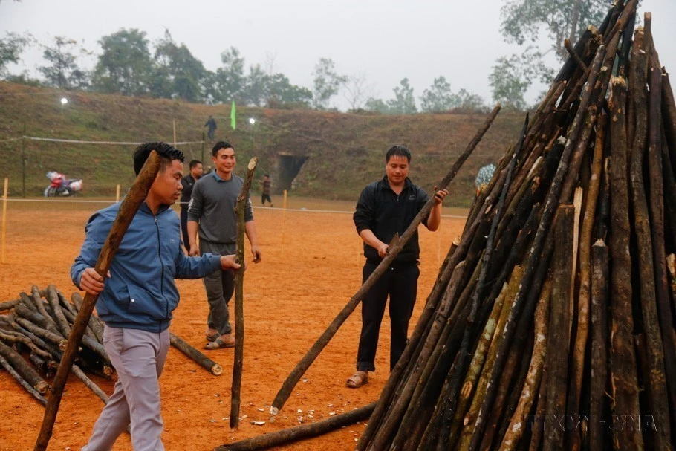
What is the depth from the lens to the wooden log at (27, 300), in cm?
627.0
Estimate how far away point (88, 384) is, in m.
4.70
